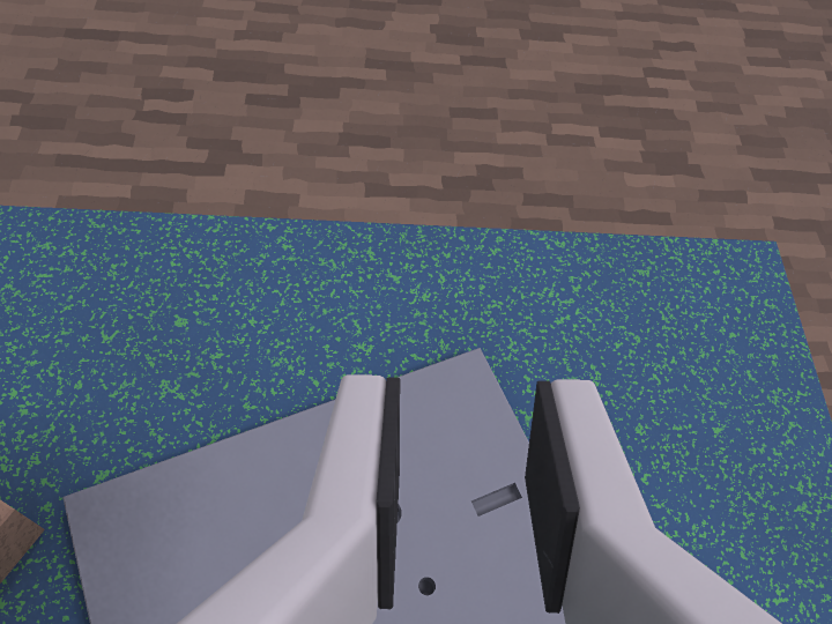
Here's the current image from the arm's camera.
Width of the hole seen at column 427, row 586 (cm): 0.6
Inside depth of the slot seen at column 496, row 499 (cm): 0.4
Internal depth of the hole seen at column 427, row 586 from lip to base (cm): 0.7
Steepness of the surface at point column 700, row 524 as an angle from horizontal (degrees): 0
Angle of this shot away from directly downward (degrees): 30
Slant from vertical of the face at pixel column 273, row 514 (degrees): 90
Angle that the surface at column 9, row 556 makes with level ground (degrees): 90
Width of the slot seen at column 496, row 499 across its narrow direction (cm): 0.6
